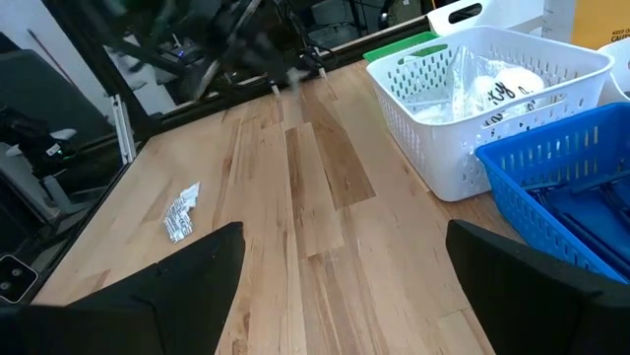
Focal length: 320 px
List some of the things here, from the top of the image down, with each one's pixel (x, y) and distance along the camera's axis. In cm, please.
1. clear plastic bag: [473, 85], 26.3 cm
2. blue plastic basket: [588, 147], 24.0 cm
3. white plastic basket: [443, 155], 24.5 cm
4. silver foil packet: [177, 222], 39.0 cm

